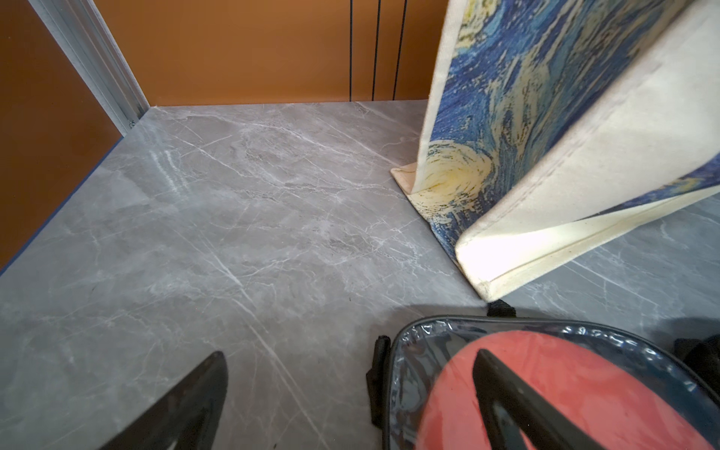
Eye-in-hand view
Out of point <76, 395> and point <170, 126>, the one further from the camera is point <170, 126>.
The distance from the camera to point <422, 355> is 14.8 cm.
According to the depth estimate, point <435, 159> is 21.8 cm from the camera.
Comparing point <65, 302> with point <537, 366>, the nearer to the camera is point <537, 366>.
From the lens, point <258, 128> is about 33.0 cm away.
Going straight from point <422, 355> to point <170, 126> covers 38.5 cm.
